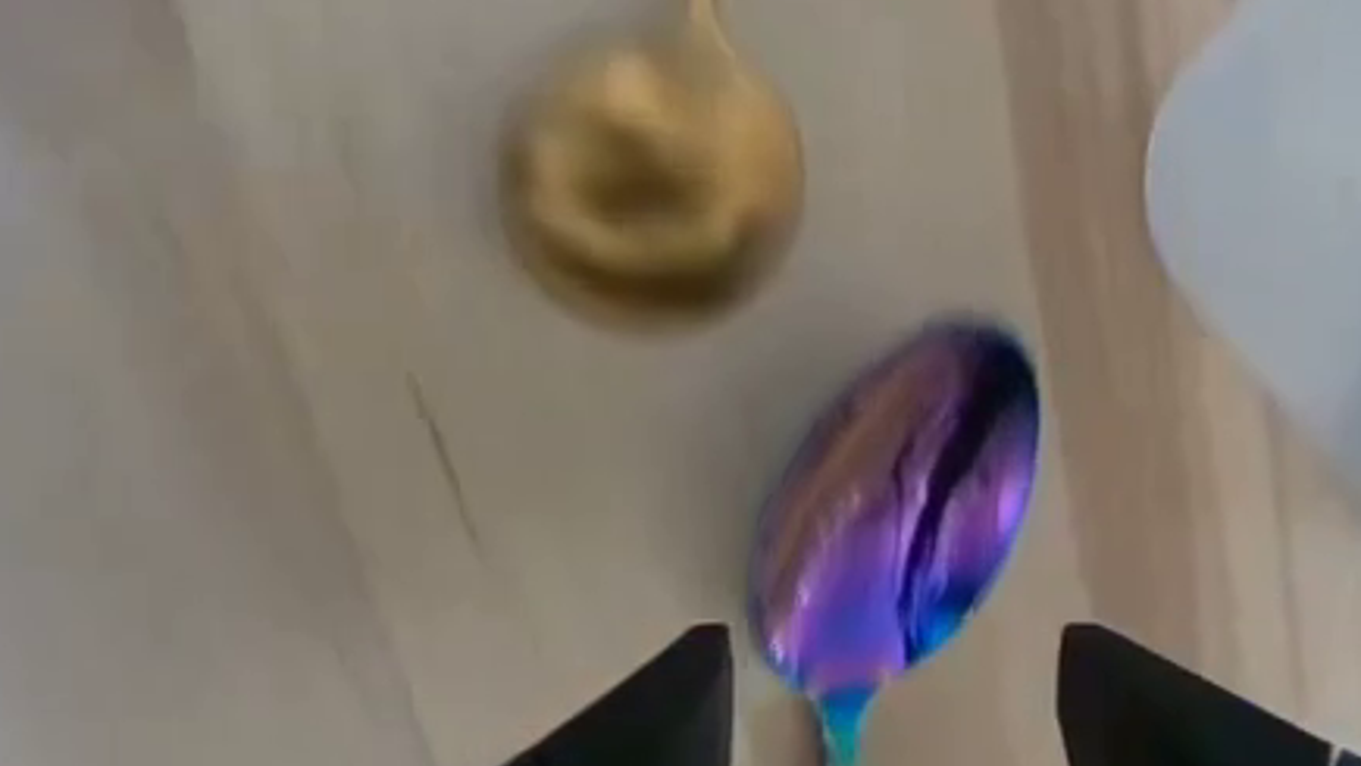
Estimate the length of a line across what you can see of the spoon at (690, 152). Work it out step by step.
Real span ≈ 3.6 cm
Edges: (580, 58), (789, 237)
Apparent span = √((789 − 580)² + (237 − 58)²) = 275 px
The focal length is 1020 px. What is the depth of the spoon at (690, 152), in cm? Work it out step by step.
Depth = focal length × real span ÷ apparent span = 1020 × 3.6 ÷ 275 = 13.4 cm
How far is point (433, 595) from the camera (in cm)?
13.9
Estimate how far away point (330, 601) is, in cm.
13.4
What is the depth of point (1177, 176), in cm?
17.4
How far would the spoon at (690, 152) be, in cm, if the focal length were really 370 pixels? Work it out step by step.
Depth = focal length × real span ÷ apparent span = 370 × 3.6 ÷ 275 = 4.8 cm
